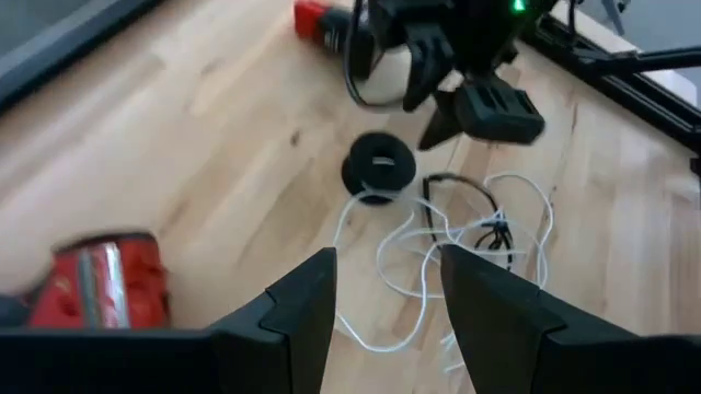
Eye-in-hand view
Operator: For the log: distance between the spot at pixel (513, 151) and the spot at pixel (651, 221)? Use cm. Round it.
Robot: 22 cm.
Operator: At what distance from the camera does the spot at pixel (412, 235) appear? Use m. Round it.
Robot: 0.36 m.
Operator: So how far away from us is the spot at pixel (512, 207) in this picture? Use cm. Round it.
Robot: 41 cm.
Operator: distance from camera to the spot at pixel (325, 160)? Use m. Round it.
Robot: 0.37 m.
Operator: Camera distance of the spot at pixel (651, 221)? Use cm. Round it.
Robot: 47 cm.
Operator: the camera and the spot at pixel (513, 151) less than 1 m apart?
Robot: Yes.
